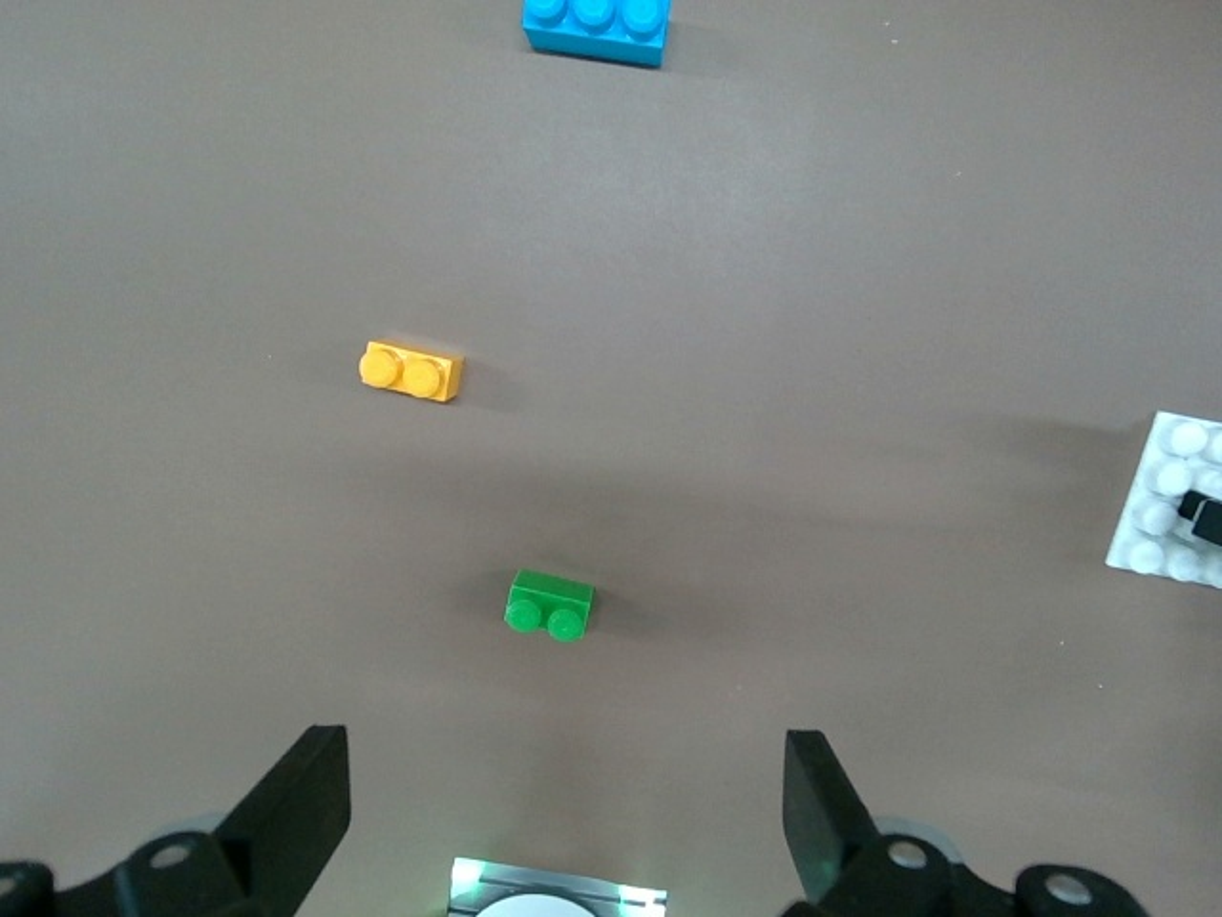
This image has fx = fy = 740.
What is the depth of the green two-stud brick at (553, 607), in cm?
56.0
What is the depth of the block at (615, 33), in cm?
49.5
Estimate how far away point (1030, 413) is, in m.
0.566
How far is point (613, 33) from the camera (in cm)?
48.2
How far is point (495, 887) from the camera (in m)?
0.669
